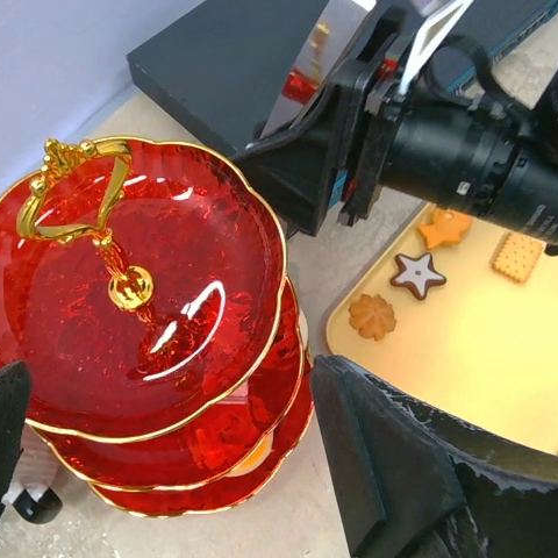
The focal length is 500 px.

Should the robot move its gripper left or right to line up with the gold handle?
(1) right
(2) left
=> 2
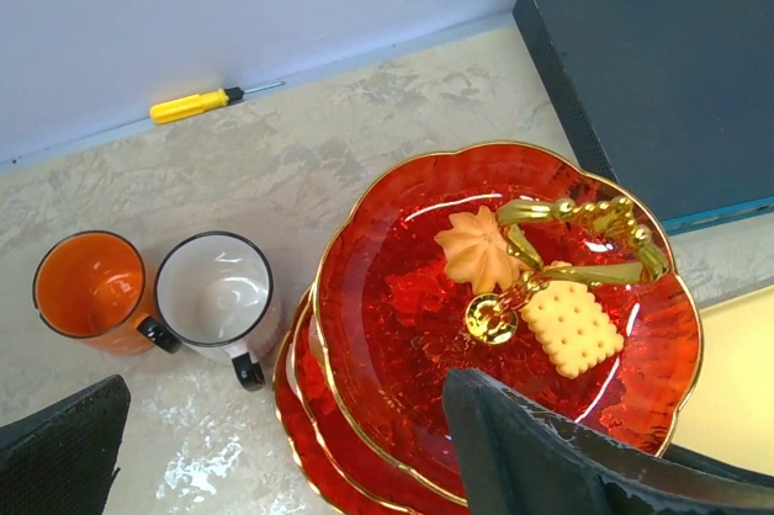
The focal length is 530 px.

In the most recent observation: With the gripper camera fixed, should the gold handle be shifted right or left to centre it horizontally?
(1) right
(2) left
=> 2
